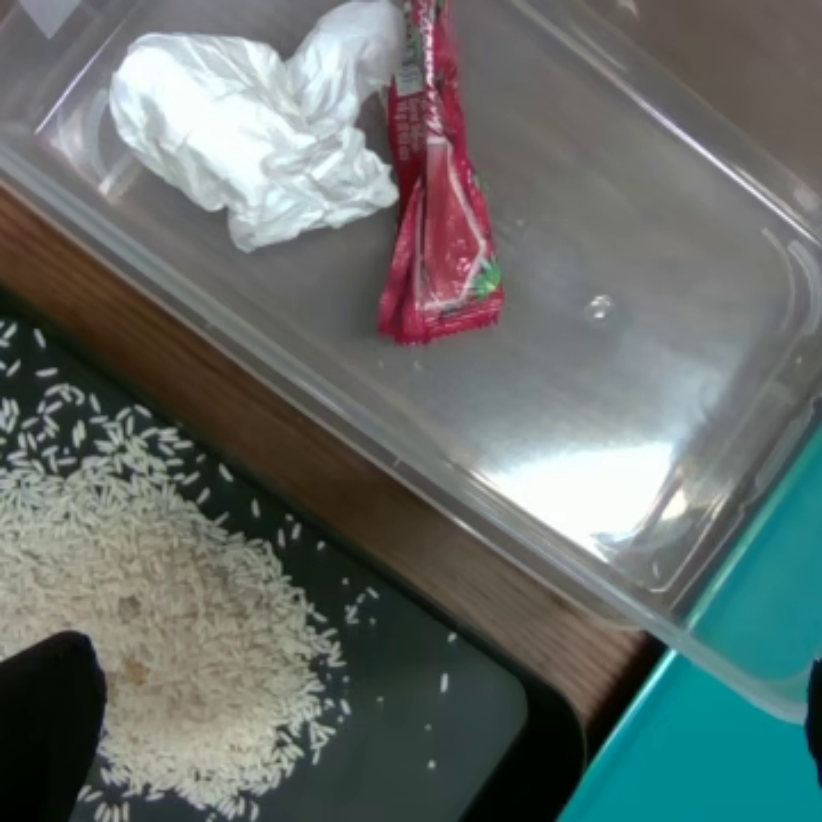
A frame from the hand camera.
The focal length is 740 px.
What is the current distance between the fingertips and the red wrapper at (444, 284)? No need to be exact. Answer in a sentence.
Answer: The red wrapper at (444, 284) sits 179 millimeters from the gripper's fingertips.
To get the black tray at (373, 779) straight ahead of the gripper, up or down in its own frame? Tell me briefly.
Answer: You'd move down.
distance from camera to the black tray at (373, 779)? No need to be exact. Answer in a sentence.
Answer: The black tray at (373, 779) has a depth from the camera of 271 millimeters.
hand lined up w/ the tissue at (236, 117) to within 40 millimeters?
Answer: no
